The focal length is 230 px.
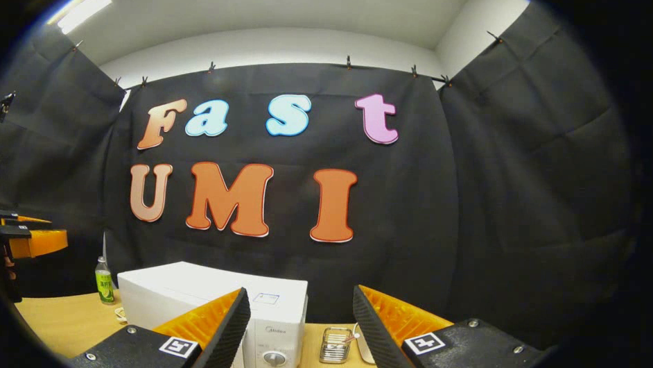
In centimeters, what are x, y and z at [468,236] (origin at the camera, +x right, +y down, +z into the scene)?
(56.6, 22.0, 71.3)

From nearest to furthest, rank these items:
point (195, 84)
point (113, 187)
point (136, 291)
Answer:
point (136, 291) → point (113, 187) → point (195, 84)

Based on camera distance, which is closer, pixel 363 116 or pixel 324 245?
pixel 324 245

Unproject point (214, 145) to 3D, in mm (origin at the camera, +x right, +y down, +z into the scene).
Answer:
(-457, -186, 816)

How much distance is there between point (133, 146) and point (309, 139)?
0.907 metres

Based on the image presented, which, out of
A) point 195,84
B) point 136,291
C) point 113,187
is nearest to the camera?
point 136,291

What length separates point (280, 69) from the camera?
0.956m

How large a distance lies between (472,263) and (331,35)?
240.9 cm

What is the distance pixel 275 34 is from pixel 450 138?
1836 mm

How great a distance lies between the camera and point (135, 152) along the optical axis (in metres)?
0.783

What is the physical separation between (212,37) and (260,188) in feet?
5.944

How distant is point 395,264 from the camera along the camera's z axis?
0.740 m

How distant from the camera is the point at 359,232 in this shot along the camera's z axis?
766 mm

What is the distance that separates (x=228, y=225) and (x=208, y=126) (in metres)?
0.496

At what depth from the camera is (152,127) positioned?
81.3 centimetres

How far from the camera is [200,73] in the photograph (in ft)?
3.047

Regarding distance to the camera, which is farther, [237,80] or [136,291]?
[237,80]

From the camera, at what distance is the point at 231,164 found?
2.608ft

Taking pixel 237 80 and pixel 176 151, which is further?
pixel 237 80

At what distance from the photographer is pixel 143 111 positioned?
847 millimetres

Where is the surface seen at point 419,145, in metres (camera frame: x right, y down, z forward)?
(0.402, -0.186, 0.875)

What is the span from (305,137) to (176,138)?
590 millimetres

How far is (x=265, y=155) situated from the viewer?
2.662 ft
